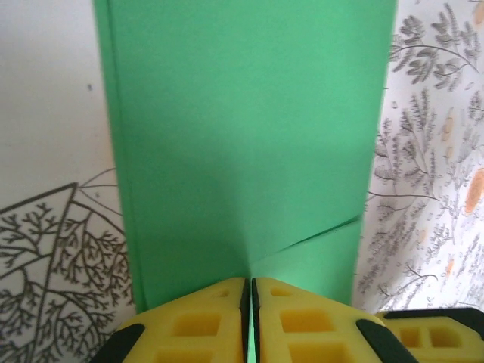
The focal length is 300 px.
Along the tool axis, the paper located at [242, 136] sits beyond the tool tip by 0.3 inches.
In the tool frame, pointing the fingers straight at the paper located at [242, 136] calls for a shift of 0.1 inches to the left and 1.9 inches up.
